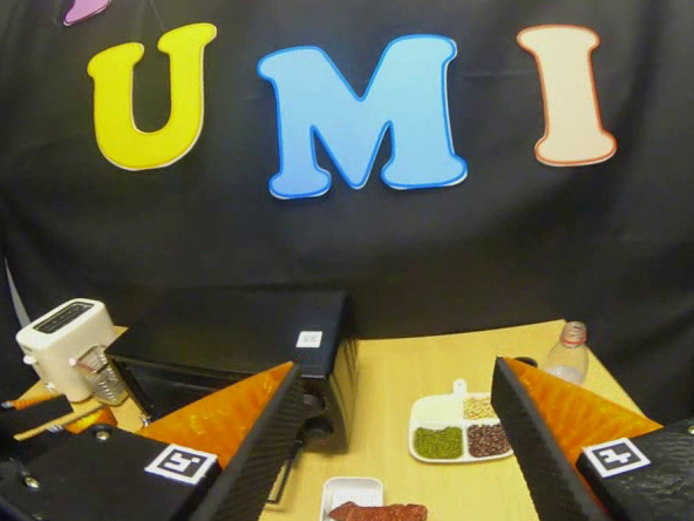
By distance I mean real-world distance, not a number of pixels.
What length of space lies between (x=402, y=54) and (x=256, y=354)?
0.565 m

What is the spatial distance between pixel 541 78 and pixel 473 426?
0.651 metres

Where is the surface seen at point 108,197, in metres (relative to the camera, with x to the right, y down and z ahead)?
(-0.509, -0.127, 0.667)

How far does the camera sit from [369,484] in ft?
1.253

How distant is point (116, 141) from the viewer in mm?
620

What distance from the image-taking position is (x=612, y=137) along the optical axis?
529 mm

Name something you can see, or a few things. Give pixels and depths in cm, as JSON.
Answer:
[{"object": "oven", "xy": [242, 344], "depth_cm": 47.7}, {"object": "plastic bottle", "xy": [567, 353], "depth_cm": 39.7}]

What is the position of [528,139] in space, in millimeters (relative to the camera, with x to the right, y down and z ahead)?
(310, -231, 559)

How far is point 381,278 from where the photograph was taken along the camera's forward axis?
2.242ft

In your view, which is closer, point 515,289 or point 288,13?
point 288,13

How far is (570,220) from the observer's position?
0.597 m

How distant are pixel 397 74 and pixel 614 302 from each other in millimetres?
669

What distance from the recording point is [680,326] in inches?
24.53

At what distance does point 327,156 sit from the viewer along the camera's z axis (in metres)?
0.615

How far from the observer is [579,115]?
526mm

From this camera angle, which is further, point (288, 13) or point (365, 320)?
point (365, 320)

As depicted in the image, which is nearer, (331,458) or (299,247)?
(331,458)

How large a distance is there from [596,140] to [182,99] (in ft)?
2.535
